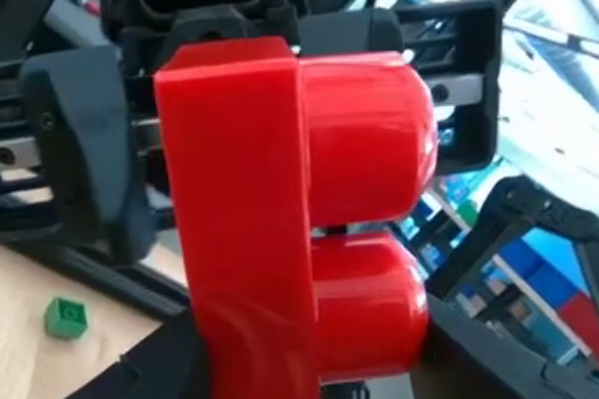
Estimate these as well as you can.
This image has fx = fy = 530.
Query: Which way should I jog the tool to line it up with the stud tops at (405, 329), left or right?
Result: Going by the photo, right.
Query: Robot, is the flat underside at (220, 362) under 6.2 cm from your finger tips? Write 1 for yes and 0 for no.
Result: 1
